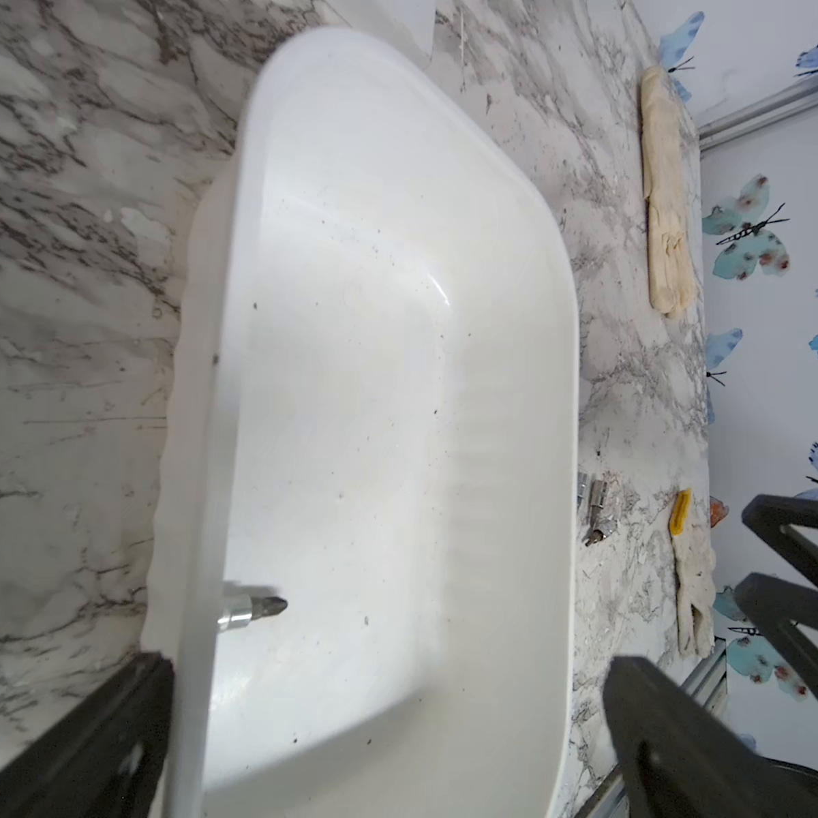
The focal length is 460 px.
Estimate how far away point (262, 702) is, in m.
0.163
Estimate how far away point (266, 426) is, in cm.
16.8
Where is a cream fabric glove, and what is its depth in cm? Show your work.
Pixel: (663, 213)
Edge pixels: (660, 66), (675, 320)
Span in the image = √((675 - 660)² + (320 - 66)²) = 254 px
Physical span ≈ 26.7 cm
Depth = focal length × physical span / span in the image = 460 × 26.7 / 254 = 48.4 cm
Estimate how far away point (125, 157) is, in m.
0.139
